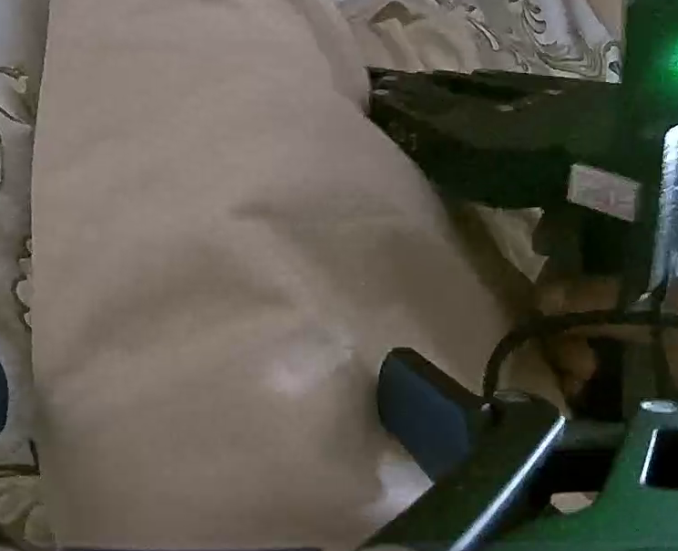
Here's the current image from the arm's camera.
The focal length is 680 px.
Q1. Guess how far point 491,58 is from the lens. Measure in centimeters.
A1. 43.3 centimeters.

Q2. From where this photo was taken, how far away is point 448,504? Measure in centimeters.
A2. 7.7 centimeters.

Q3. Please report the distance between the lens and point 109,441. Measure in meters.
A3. 0.132 meters.

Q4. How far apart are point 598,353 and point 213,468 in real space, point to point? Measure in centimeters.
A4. 15.4 centimeters.

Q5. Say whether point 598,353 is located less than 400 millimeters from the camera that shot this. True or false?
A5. True.

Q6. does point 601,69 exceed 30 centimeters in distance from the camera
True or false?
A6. True.

